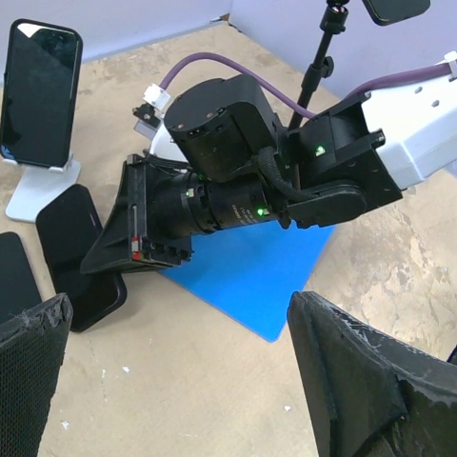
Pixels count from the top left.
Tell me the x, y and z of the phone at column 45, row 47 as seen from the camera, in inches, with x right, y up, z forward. (-6.9, 7.7, 17.0)
